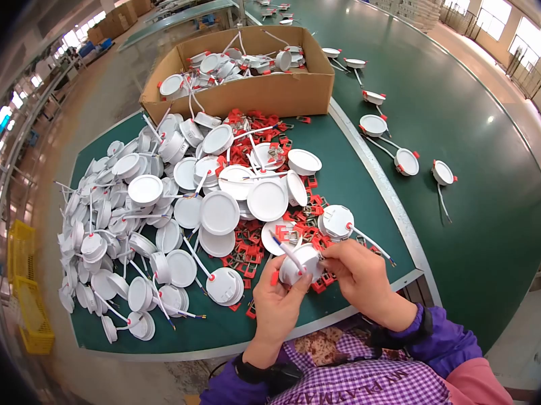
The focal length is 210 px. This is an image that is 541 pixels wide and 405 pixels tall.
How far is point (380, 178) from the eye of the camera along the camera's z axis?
1.395 ft

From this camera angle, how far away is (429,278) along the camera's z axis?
32.9 centimetres

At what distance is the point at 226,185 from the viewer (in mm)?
358

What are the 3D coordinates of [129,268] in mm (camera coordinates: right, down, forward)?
(-301, 141, 352)

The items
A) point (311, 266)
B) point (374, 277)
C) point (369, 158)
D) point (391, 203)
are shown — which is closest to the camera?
point (374, 277)

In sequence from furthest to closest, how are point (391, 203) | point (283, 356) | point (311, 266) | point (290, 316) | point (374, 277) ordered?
point (391, 203) → point (283, 356) → point (311, 266) → point (290, 316) → point (374, 277)

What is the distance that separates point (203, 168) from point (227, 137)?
7.6 cm

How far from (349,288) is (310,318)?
142 mm

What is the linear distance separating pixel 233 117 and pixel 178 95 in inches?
7.88

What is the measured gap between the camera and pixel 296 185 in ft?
1.276

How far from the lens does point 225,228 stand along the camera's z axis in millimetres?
332

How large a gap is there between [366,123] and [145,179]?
523 mm

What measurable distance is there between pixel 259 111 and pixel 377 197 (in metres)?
0.336

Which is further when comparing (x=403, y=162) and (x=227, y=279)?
(x=403, y=162)

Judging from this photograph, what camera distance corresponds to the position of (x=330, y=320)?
323 millimetres

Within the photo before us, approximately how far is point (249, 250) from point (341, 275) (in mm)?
183

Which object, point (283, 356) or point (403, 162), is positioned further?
point (403, 162)

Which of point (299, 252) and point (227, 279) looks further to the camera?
point (227, 279)

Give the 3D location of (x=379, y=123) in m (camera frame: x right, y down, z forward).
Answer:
(0.279, -0.206, 0.455)

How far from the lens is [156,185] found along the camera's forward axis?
1.164 feet

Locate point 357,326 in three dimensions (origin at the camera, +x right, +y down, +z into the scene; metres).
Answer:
(0.178, 0.266, 0.355)

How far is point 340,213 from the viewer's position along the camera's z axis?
373mm

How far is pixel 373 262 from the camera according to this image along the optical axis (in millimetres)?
212
